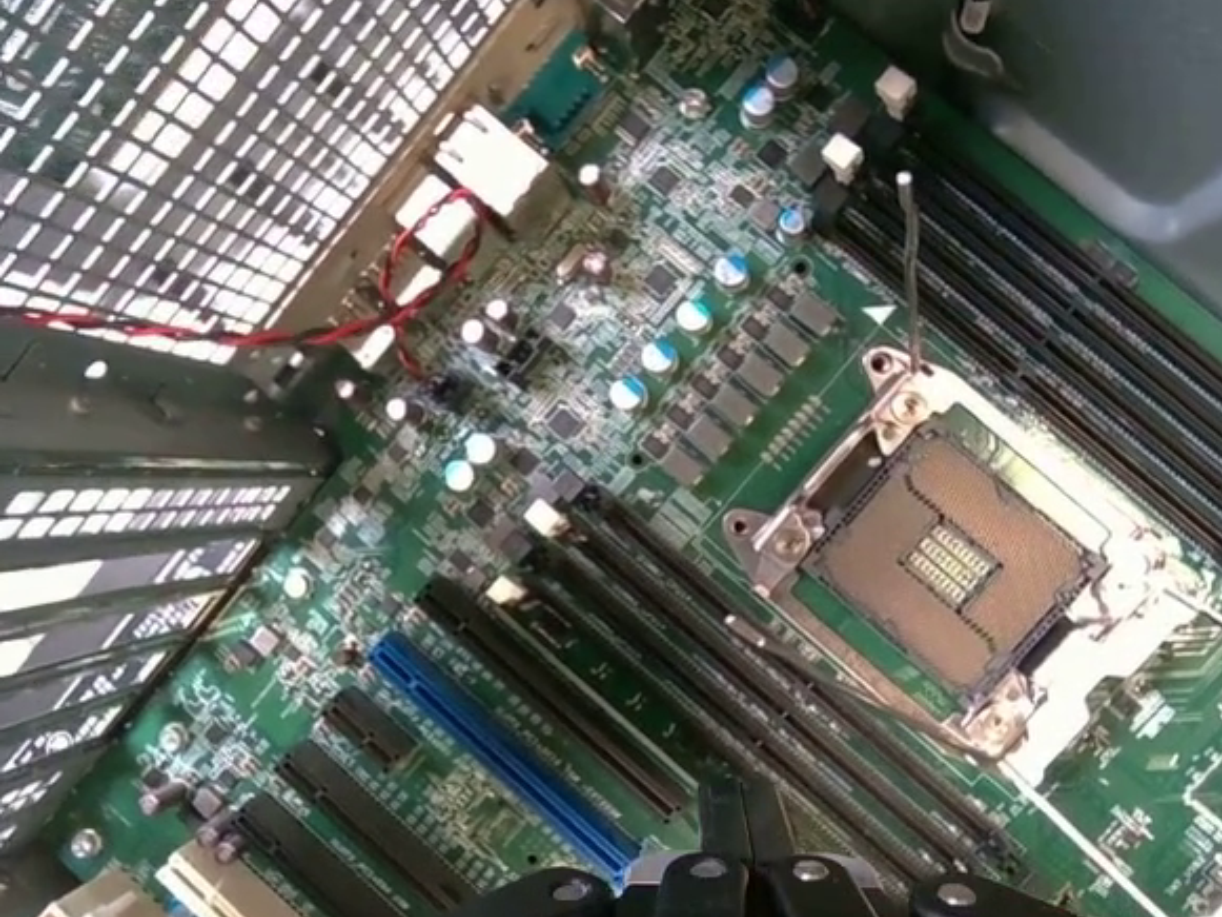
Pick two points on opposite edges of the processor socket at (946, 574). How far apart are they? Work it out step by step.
Actual size ~ 8.1 cm
Edges: (854, 680), (1060, 447)
Size in pixels = sqrt((1060 - 854)**2 + (680 - 447)**2) = 311 px
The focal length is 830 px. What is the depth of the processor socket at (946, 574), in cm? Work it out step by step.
Depth = focal length * actual size / size in pixels = 830 * 8.1 / 311 = 21.6 cm
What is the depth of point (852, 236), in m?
0.213
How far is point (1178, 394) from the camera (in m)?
0.207
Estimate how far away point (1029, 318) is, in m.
0.208
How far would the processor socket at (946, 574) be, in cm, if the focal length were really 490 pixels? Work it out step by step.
Depth = focal length * actual size / size in pixels = 490 * 8.1 / 311 = 12.8 cm
